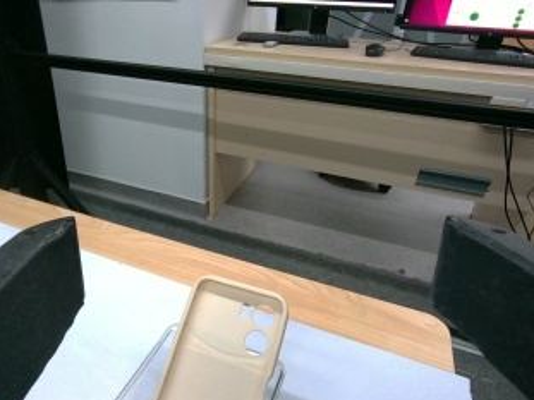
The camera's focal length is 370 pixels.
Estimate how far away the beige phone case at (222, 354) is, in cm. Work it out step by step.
Actual size ≈ 7.9 cm
Endpoints: (176, 340), (273, 370)
Apparent size = sqrt((273 - 176)^2 + (370 - 340)^2) = 102 px
Depth = focal length * actual size / apparent size = 370 * 7.9 / 102 = 28.7 cm
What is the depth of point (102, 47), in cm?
151.2
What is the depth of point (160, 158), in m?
1.69
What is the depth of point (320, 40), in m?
1.43
